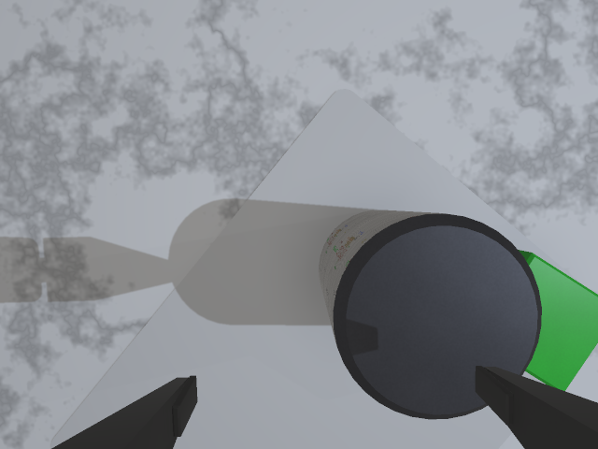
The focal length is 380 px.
further back: the spot at <354, 303> or the spot at <55, 128>	the spot at <55, 128>
depth separation the can @ <427, 308> to the spot at <27, 298>	4.4 inches
the spot at <77, 214> camera depth	9.4 inches
the spot at <270, 259> camera distance	9.4 inches
straight-line distance the can @ <427, 308> to the spot at <354, 303>	1.0 inches
straight-line distance the spot at <27, 298> to the spot at <522, 161>	12.9 inches
the spot at <74, 18> depth	9.2 inches
d(the spot at <77, 214>, the spot at <74, 18>)	4.8 inches
